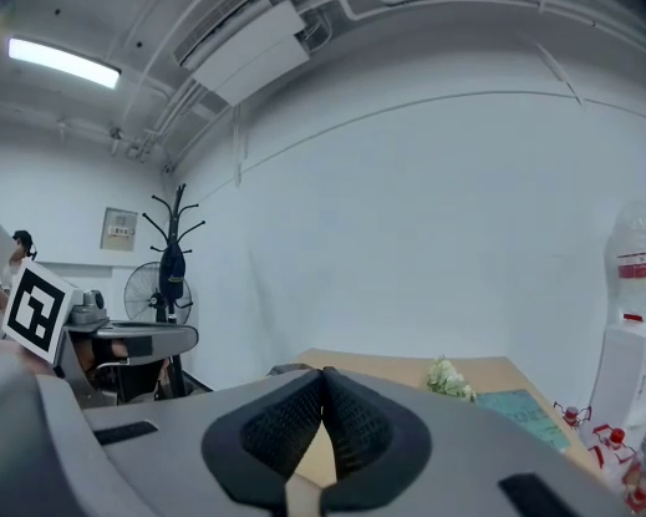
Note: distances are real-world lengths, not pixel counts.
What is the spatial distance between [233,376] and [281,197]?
68.08 inches

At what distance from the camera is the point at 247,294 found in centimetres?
152.7

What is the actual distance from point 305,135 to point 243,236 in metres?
1.029

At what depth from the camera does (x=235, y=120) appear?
1876 millimetres

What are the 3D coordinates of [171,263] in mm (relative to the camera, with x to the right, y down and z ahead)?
(-847, 14, 885)

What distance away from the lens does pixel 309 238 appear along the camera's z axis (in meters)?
1.282

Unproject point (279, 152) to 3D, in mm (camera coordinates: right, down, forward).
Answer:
(-386, -956, 1572)

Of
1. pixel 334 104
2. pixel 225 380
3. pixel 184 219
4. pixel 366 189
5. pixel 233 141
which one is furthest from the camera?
pixel 184 219

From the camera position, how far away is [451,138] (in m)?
0.923

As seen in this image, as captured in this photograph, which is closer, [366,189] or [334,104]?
[366,189]

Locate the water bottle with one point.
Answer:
(640, 234)

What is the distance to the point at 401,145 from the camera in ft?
3.506

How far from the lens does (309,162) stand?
1.384 m

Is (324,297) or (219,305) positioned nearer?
(324,297)

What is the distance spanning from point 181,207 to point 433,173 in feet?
10.662

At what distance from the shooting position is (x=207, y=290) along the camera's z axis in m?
1.852

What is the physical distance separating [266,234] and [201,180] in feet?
5.650

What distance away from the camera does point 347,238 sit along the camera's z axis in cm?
115.1
